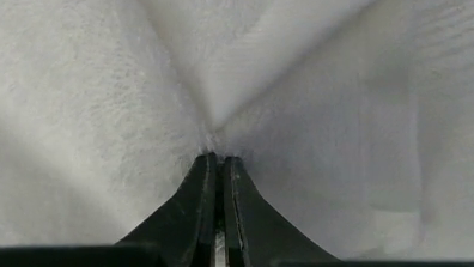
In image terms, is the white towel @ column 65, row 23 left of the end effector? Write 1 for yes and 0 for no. 1
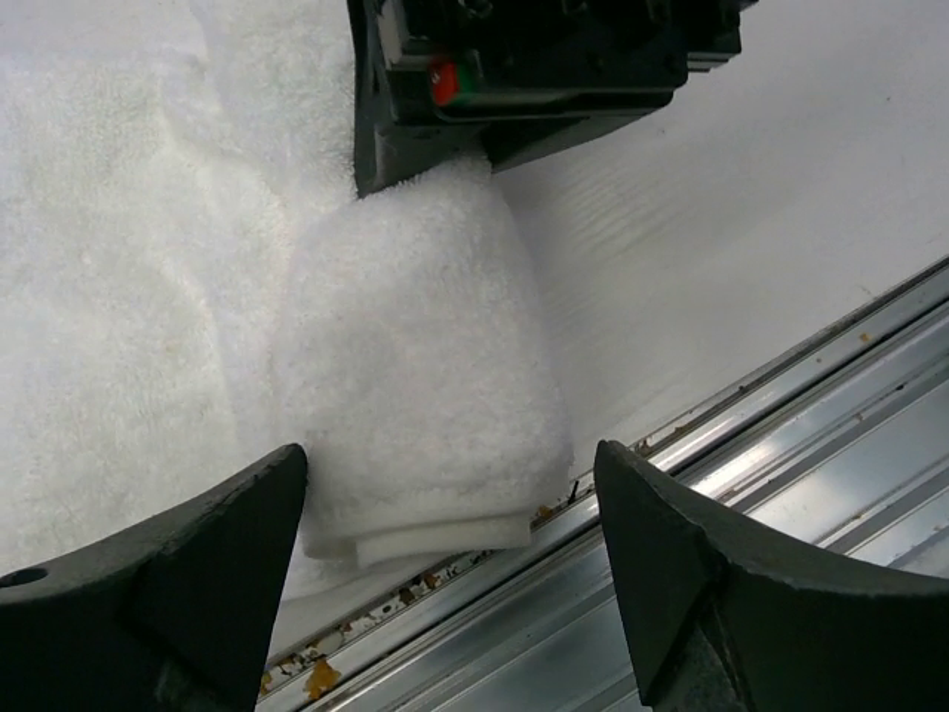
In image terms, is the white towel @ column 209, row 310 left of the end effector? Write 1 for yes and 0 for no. 1
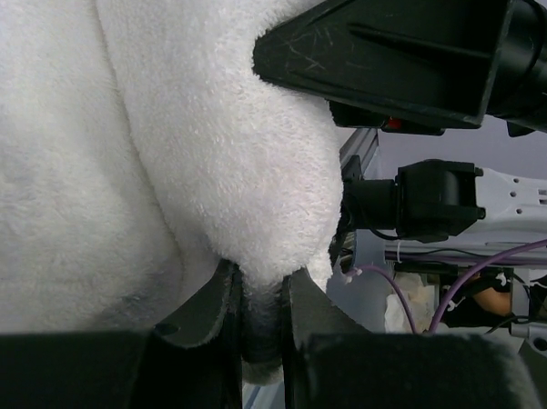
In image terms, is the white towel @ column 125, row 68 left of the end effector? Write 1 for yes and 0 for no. 1
